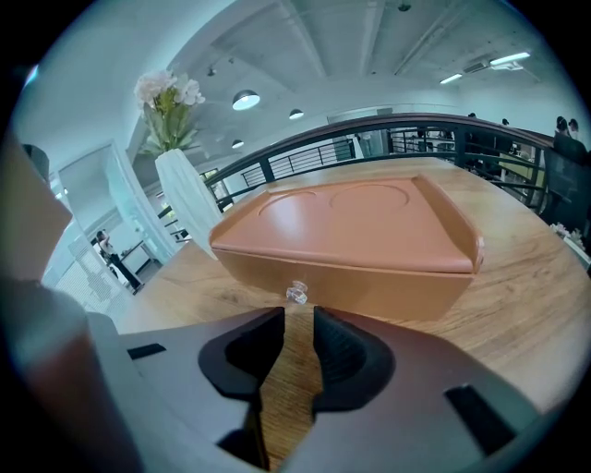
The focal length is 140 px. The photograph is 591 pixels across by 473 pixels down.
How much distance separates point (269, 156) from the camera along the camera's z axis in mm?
867

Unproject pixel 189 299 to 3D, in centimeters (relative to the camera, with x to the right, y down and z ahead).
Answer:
(-19.0, 10.9, 19.7)

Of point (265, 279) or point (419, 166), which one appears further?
point (419, 166)

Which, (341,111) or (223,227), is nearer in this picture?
(223,227)

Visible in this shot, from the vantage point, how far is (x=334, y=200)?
15.0 cm

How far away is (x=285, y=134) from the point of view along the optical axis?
4632mm

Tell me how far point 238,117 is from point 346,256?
5.82 meters

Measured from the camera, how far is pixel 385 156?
26.30 inches

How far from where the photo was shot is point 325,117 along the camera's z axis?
4.16 m

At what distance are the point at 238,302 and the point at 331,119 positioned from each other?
20.293ft

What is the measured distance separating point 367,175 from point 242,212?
0.48 meters

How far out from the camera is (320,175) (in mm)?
655

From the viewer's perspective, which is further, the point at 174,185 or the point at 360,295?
the point at 174,185

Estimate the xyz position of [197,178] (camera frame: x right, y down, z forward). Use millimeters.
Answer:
(-173, -101, 199)

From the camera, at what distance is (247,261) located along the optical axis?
0.14m

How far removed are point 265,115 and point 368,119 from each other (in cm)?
513.1

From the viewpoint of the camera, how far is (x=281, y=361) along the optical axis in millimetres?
101
